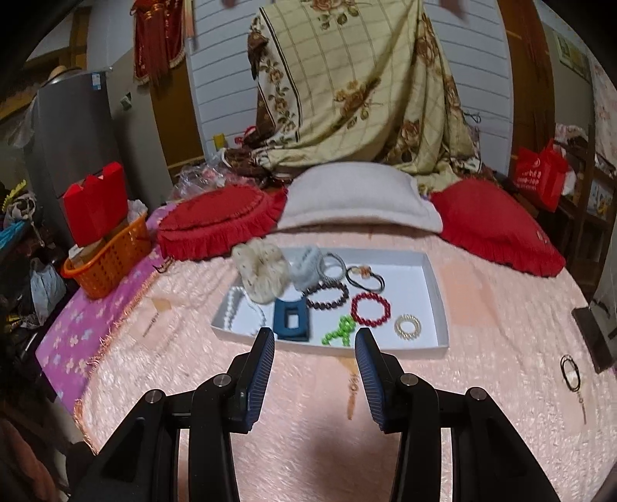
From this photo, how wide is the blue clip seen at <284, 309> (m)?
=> 0.049 meters wide.
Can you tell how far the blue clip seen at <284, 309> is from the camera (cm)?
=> Estimated at 34.3 centimeters.
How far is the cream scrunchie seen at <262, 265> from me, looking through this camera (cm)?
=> Looks like 41.5 centimeters.
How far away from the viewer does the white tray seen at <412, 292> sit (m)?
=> I'd estimate 0.376 meters.
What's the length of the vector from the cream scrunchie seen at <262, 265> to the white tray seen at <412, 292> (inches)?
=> I get 10.4 inches.
